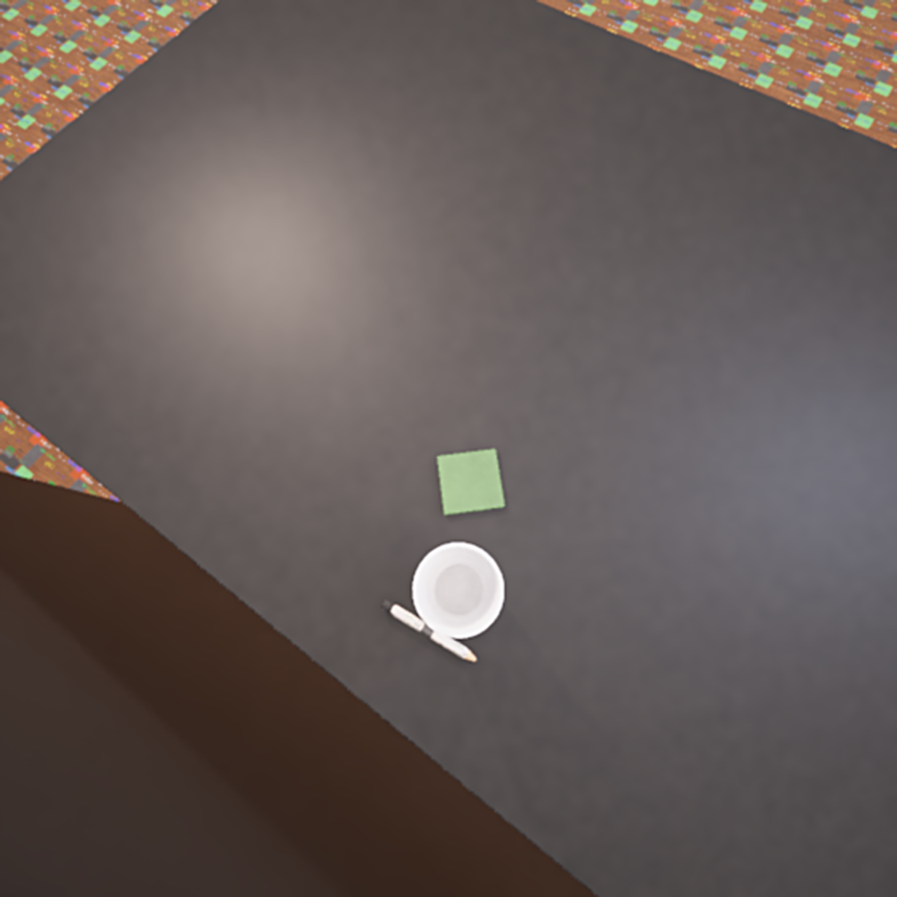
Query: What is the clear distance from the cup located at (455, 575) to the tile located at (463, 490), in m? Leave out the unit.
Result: 0.057
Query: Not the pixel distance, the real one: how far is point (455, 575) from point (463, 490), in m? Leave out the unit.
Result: 0.104
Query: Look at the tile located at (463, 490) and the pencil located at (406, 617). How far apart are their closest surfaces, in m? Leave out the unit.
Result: 0.122
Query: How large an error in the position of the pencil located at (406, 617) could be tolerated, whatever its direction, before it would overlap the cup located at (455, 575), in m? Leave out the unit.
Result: 0.019
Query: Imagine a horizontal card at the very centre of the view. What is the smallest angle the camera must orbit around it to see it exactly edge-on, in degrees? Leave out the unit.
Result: 73
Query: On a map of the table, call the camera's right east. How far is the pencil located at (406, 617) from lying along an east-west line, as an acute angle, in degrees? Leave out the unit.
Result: 29
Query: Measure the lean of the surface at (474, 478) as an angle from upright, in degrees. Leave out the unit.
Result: 90
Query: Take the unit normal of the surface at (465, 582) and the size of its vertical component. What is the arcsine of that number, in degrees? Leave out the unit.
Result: 90
